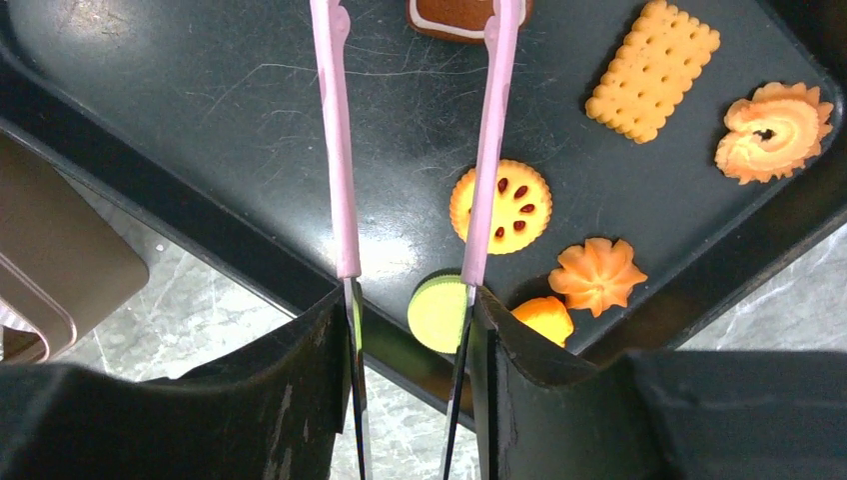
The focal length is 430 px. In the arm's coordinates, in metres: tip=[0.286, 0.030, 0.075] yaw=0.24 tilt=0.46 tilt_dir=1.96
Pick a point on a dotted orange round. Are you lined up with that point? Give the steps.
Dotted orange round: at (521, 210)
Where the gripper would land: (430, 220)
Offset right in the image ~ 0.042 m
Offset up in the image ~ 0.009 m
Image right, in the arm's axes = (cos(yaw), sin(yaw)) = (cos(0.24), sin(0.24)) = (0.971, 0.238)
Image up, in the arm's axes = (-sin(yaw), cos(yaw)) = (-0.238, 0.971)
Move = offset right * image right + offset up * image up = 0.042 * (0.971, 0.238) + 0.009 * (-0.238, 0.971) = (0.039, 0.019) m
Target = tip + move = (0.286, 0.030) + (0.039, 0.019) = (0.325, 0.049) m
Length of the move = sqrt(0.039**2 + 0.019**2) = 0.043 m
Lined up (within 0.02 m)? 0.043 >= 0.02, so no
